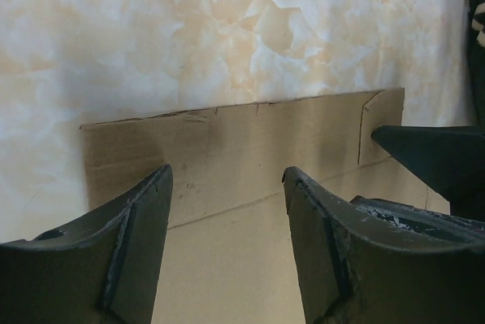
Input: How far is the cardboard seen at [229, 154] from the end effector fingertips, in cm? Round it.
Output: 3
